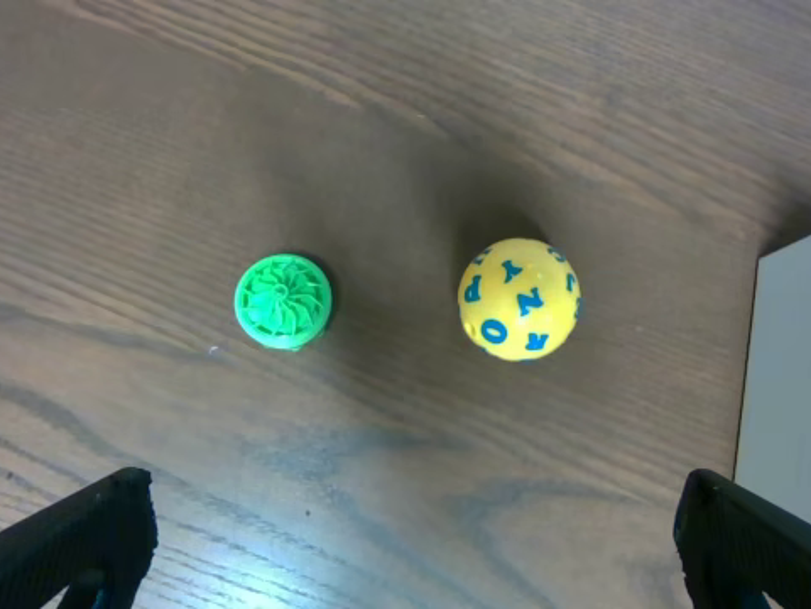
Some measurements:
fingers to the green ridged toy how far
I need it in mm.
Roughly 212 mm
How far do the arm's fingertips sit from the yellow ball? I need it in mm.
Roughly 184 mm
